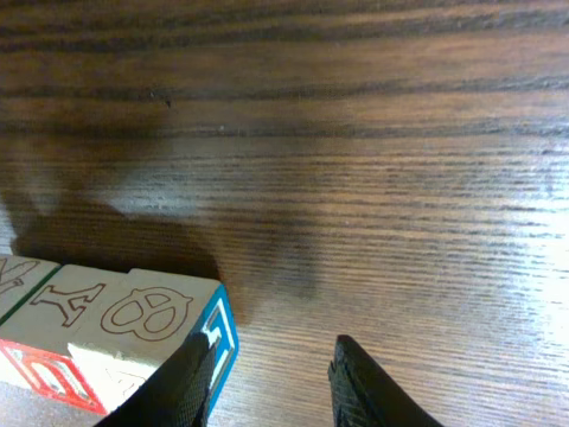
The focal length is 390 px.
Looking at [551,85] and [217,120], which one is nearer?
[551,85]

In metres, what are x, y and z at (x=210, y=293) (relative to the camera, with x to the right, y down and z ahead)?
(-0.020, 0.022, 0.105)

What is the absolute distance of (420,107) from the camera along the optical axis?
7.8 centimetres

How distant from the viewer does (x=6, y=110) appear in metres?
0.106

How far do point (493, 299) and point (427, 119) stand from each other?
1.89 inches

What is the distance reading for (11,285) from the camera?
0.386ft

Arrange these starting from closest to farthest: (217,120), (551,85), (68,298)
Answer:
(551,85), (217,120), (68,298)

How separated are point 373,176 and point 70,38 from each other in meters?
0.080

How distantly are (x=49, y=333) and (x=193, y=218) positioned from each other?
5.0cm

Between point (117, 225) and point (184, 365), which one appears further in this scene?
point (117, 225)

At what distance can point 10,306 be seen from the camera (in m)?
0.110

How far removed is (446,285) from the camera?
9.6 centimetres

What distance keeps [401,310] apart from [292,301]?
0.030 metres

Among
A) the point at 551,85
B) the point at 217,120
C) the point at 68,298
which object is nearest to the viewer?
the point at 551,85

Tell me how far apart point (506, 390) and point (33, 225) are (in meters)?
0.155

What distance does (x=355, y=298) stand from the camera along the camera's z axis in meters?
0.106

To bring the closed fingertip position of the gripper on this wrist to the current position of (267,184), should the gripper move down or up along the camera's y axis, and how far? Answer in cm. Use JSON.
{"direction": "up", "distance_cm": 4.2}

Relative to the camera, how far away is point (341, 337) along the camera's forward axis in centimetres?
9.0

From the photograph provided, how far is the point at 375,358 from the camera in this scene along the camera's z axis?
115 mm

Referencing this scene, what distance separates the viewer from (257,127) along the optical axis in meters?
0.089

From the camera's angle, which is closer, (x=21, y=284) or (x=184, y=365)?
(x=184, y=365)

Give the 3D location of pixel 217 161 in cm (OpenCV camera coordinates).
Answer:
(-1.7, -1.3, 9.6)

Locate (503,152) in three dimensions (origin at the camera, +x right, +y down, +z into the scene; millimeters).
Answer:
(44, -12, 78)

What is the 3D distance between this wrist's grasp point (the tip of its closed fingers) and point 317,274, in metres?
0.025

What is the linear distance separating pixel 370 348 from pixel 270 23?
90 millimetres

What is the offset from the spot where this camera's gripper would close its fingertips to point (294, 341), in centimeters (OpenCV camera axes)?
(0.7, 0.5, 2.5)

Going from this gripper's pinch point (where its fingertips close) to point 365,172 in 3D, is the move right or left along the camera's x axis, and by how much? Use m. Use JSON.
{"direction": "right", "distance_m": 0.023}
